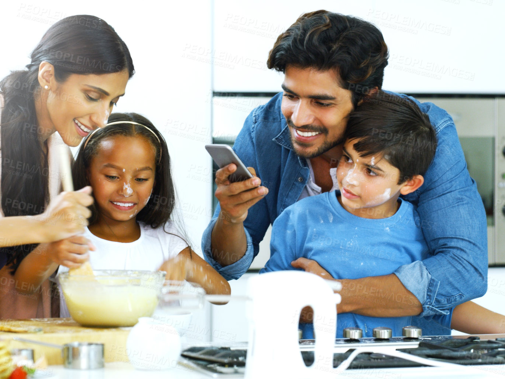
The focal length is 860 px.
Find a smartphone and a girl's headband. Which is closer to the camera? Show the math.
Smartphone: at (227, 159), depth ≈ 140.3 cm
Girl's headband: at (126, 122), depth ≈ 163.4 cm
Depths: 140.3 < 163.4
Answer: smartphone
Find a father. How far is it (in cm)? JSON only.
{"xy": [314, 157], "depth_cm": 156.1}
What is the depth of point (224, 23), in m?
2.037
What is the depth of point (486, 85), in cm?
209.1
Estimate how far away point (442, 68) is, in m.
2.089
